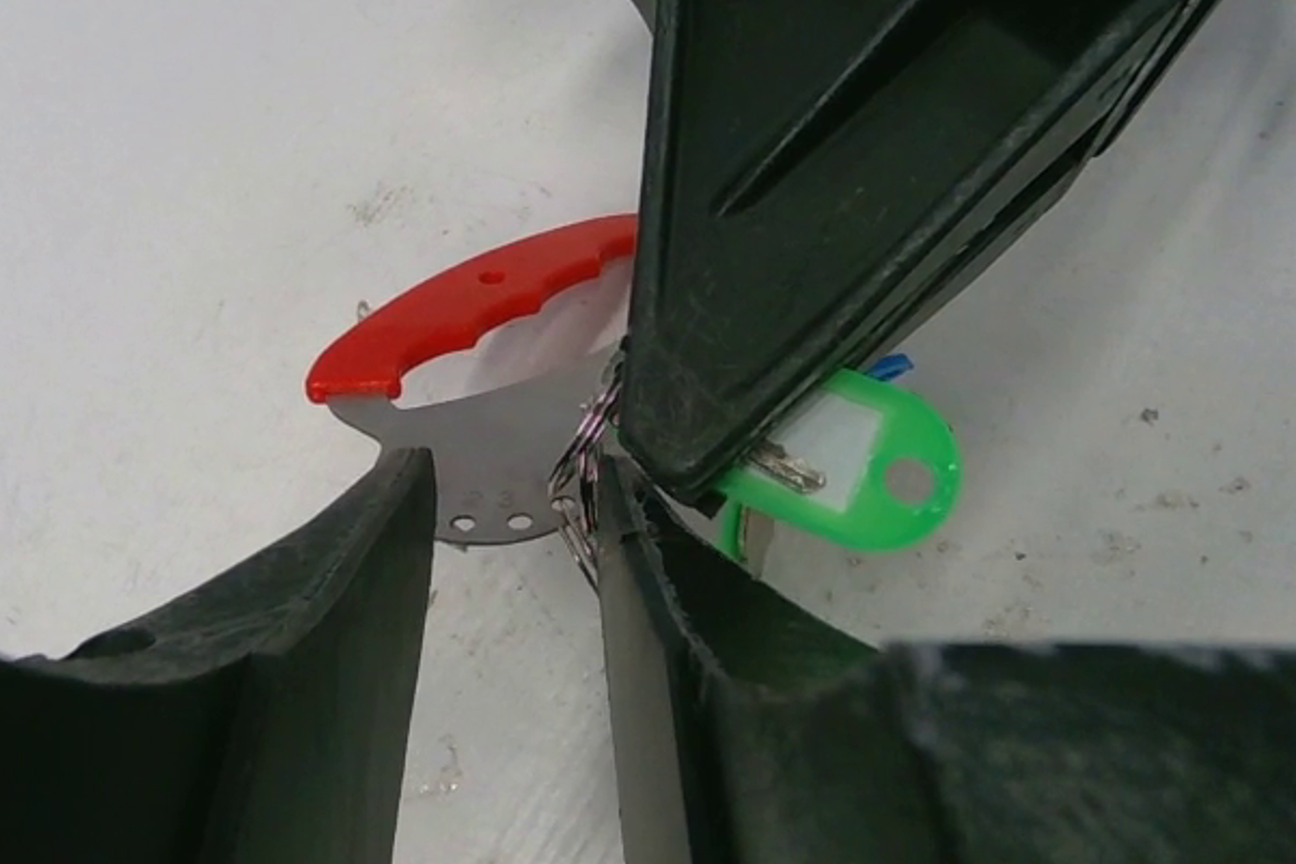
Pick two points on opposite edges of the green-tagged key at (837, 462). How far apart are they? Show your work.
True span ≈ 2.8 cm
Endpoints: (735, 468), (959, 455)
Apparent span = √((959 − 735)² + (468 − 455)²) = 224 px
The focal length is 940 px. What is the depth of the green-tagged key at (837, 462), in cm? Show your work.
Distance from the camera = focal length × true span ÷ apparent span = 940 × 2.8 ÷ 224 = 11.8 cm
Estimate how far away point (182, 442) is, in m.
0.289
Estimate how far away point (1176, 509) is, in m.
0.208
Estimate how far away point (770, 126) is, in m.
0.122
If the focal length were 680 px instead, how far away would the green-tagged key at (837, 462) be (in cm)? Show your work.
Distance from the camera = focal length × true span ÷ apparent span = 680 × 2.8 ÷ 224 = 8.5 cm
